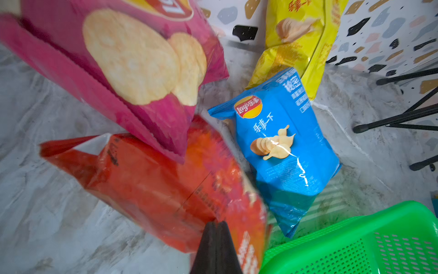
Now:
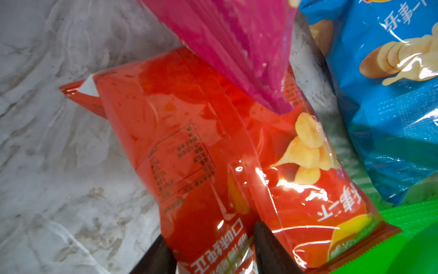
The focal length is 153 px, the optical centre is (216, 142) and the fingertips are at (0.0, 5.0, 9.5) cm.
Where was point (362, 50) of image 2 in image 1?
[248, 140]
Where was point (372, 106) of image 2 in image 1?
[263, 171]
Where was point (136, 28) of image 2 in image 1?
[96, 124]
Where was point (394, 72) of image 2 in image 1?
[266, 153]
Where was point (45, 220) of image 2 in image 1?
out of view
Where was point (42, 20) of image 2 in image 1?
[14, 124]
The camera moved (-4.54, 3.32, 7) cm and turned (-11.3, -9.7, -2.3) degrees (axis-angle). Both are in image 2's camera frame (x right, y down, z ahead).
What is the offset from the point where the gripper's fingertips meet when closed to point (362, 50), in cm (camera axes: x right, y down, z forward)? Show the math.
In image 1: (248, 140)
Lens distortion: small
Without the rotation = (248, 140) rotated by (11.3, 9.7, 2.3) degrees = (278, 110)
Disparity in x = 278 - 362 = -84 px
Pixels from centre = 278 - 216 = 62 px
Depth = (focal length * move right - pixels from centre * move ahead) / disparity = (153 * (-4.54) - 62 * 7) / (-84) = (-694.62 - 434) / (-84) = -1128.62 / (-84) = 13.4 cm
Right of the camera: about 12.8 cm
Down from the camera: about -7.5 cm
From the fingertips = (right, down, depth) - fingertips = (12.8, -7.5, 13.4) - (0.0, 5.0, 9.5) = (12.8, -12.5, 3.9) cm
Would the fingertips close on that exact spot? no
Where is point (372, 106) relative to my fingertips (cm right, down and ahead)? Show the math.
In image 1: (263, 171)
Lens distortion: small
Without the rotation = (263, 171) rotated by (11.3, 9.7, 2.3) degrees = (291, 144)
Disparity in x = 291 - 372 = -81 px
Pixels from centre = 291 - 216 = 75 px
Depth = (focal length * move right - pixels from centre * move ahead) / disparity = (153 * (-4.54) - 75 * 7) / (-81) = (-694.62 - 525) / (-81) = -1219.62 / (-81) = 15.1 cm
Right of the camera: about 15.4 cm
Down from the camera: about -3.3 cm
From the fingertips = (right, down, depth) - fingertips = (15.4, -3.3, 15.1) - (0.0, 5.0, 9.5) = (15.4, -8.3, 5.6) cm
Would the fingertips close on that exact spot? no
